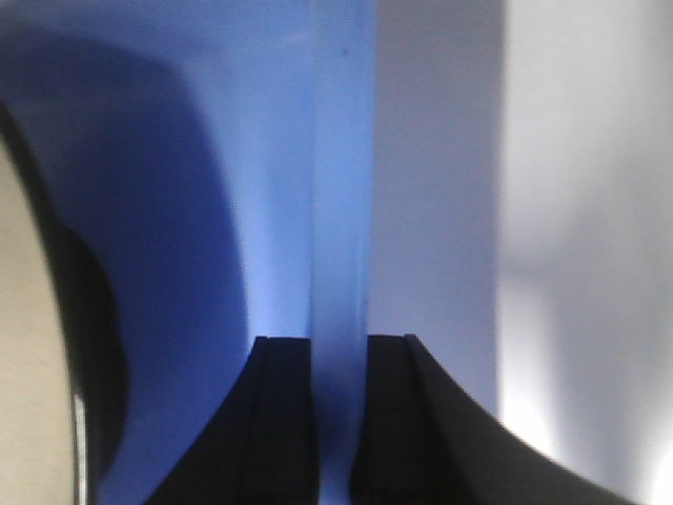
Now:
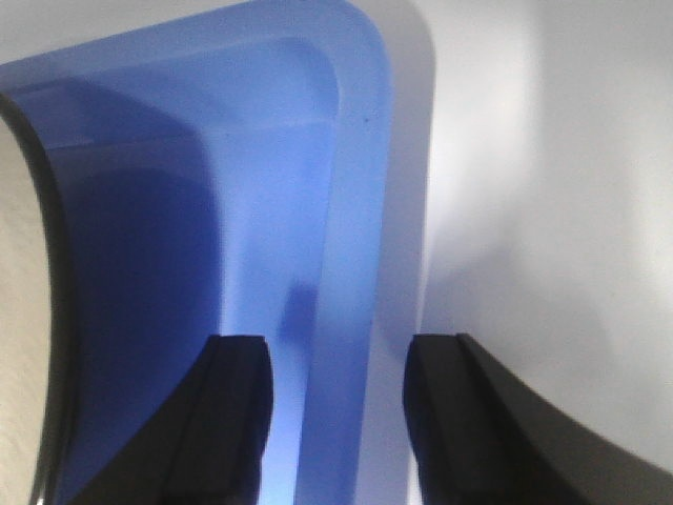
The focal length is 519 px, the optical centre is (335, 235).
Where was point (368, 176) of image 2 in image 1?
moved
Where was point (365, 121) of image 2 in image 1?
moved
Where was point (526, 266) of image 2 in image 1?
[649, 42]
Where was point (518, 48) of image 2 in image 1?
out of view
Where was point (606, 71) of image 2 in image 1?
out of view
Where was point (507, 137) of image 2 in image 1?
out of view
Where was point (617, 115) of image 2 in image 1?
out of view
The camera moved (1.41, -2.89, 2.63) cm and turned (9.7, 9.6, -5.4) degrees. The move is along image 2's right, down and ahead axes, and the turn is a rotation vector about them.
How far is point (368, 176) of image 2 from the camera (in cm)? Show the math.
In image 1: it moved, so can't triangulate
Depth ≈ 12.1 cm
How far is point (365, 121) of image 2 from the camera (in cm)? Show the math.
In image 1: it moved, so can't triangulate
Depth ≈ 12.6 cm
